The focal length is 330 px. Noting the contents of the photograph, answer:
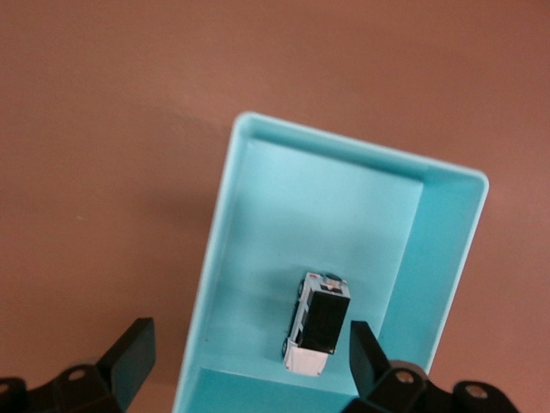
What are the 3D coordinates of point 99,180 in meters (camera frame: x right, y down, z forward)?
(-0.205, -0.032, 0.381)

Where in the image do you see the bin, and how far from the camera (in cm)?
(447,233), 34.4 cm

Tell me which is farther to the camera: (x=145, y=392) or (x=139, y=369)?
(x=145, y=392)

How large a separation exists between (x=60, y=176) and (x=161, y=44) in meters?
0.189

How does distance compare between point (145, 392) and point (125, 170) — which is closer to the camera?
point (125, 170)

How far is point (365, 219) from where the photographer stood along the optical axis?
0.405 meters

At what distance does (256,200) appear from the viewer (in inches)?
15.50

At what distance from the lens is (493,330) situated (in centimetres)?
44.1

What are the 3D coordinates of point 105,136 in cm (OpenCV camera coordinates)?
(-19.5, -8.1, 37.5)

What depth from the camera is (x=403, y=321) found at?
0.383 metres

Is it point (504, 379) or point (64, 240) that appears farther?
point (504, 379)

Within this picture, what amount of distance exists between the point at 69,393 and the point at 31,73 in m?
0.392

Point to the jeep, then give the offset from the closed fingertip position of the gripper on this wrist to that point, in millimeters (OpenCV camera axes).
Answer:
(318, 323), offset (56, 67, 201)

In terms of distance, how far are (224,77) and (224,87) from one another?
0.037 feet

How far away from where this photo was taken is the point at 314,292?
359 mm

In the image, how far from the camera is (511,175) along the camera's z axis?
41.3 cm

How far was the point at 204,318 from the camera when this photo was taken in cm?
37.3

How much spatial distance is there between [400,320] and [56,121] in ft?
1.495

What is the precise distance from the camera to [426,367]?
326 millimetres
